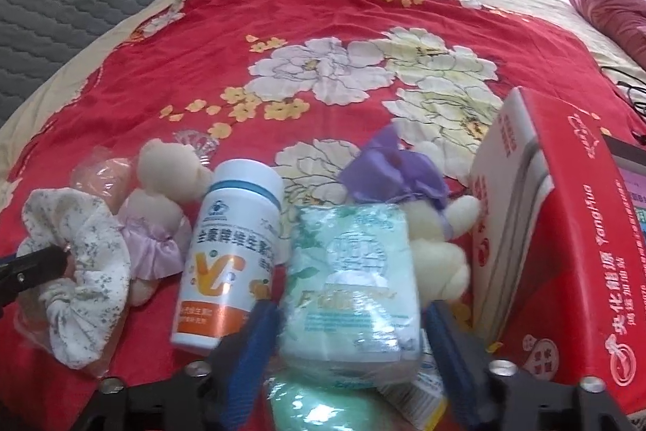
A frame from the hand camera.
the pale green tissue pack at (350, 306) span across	5.1 centimeters
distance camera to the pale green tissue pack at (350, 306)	11.2 centimeters
